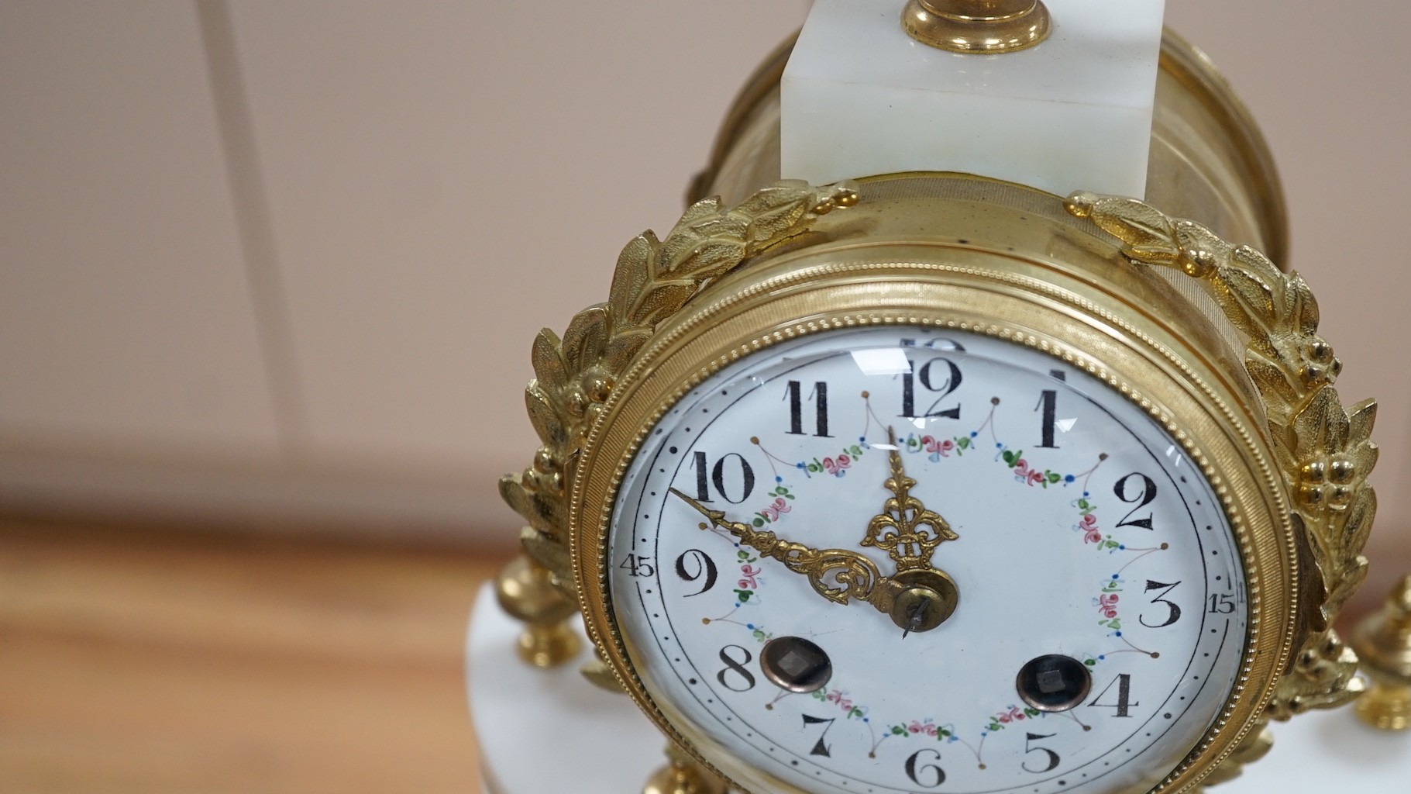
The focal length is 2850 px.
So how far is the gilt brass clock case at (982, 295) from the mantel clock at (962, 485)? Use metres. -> roughly 0.027 metres
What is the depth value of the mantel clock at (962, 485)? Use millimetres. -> roughly 391 millimetres
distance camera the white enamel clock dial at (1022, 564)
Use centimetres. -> roughly 39.7 centimetres
